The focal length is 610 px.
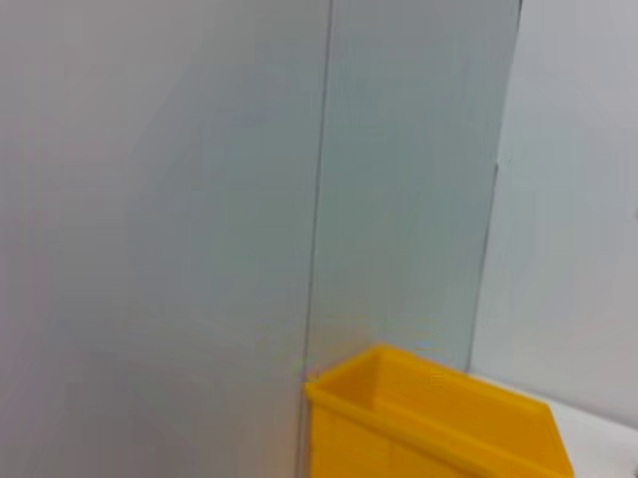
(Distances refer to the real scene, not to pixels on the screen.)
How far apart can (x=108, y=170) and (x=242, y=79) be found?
125 mm

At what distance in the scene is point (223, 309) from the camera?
472mm

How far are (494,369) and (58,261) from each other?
0.715 metres

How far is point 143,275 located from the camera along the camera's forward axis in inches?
15.97

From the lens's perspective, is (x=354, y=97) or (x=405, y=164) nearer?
(x=354, y=97)

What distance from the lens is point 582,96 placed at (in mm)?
773

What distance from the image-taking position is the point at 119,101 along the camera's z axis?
365 mm

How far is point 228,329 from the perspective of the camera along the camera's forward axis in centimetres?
48.2

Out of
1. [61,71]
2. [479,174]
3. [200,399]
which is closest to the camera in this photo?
[61,71]

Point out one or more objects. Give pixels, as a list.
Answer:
- trash can (429, 429)

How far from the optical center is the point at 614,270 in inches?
31.05

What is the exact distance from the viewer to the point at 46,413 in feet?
1.218

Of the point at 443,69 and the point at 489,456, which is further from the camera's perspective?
the point at 443,69

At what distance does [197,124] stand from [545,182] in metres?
0.560

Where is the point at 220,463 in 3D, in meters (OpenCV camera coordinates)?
(-0.076, 0.184, 0.507)

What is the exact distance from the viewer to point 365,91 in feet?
1.834

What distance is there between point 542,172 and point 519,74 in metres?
0.134

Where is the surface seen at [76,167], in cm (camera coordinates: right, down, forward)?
(-13.6, -4.3, 35.3)
